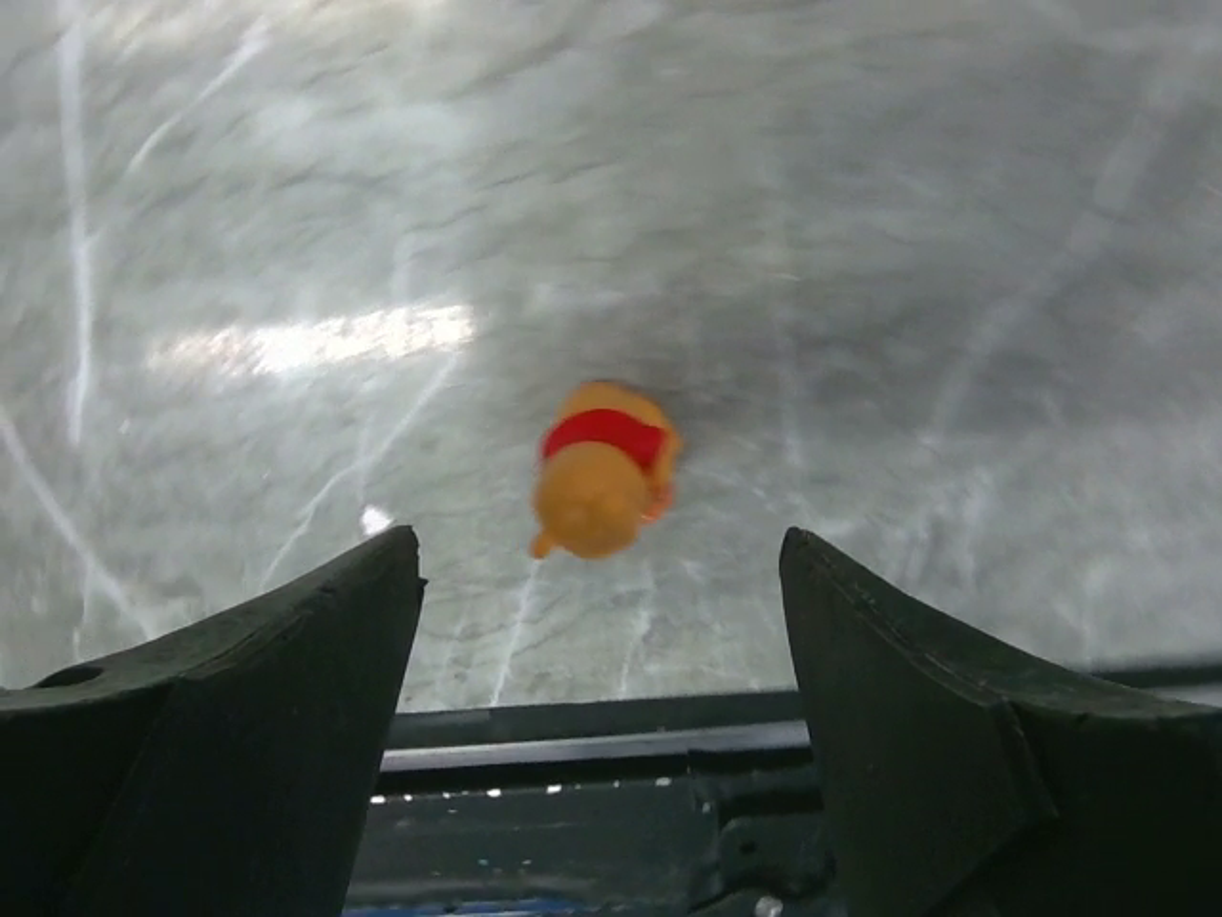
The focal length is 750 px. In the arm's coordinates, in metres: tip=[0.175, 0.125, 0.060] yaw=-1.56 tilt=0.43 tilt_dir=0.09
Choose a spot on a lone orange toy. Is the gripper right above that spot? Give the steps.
Lone orange toy: pixel (602, 469)
Where the gripper would land: (602, 520)
Offset right in the picture ≈ 0.000 m
Offset up in the picture ≈ 0.010 m
Picture right, in the arm's axes = (cos(yaw), sin(yaw)) = (cos(-1.56), sin(-1.56)) = (0.011, -1.000)
Picture up, in the arm's axes = (-sin(yaw), cos(yaw)) = (1.000, 0.011)
Move = offset right · picture right + offset up · picture up = 0.000 · (0.011, -1.000) + 0.010 · (1.000, 0.011) = (0.010, 0.000) m
Target = tip + move = (0.175, 0.125) + (0.010, 0.000) = (0.185, 0.125) m
Length of the move = √(0.010² + 0.000²) = 0.010 m
Lined up (within 0.02 m)? 0.010 < 0.02, so yes
